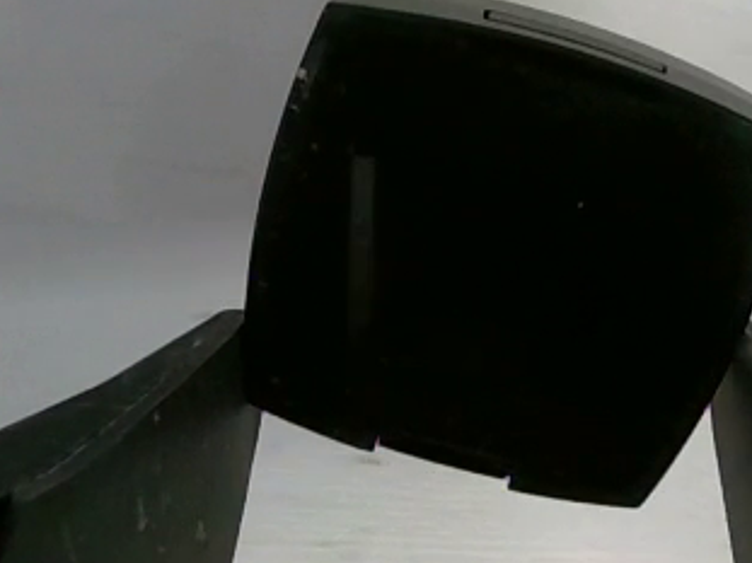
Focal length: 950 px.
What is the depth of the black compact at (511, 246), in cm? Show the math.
Actual size ≈ 6.6 cm
Edge pixels: (266, 179), (751, 312)
Apparent size = √((751 − 266)² + (312 − 179)²) = 503 px
Distance from the camera = focal length × actual size ÷ apparent size = 950 × 6.6 ÷ 503 = 12.5 cm
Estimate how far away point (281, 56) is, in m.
0.164
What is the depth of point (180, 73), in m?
0.161
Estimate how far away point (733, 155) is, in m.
0.120
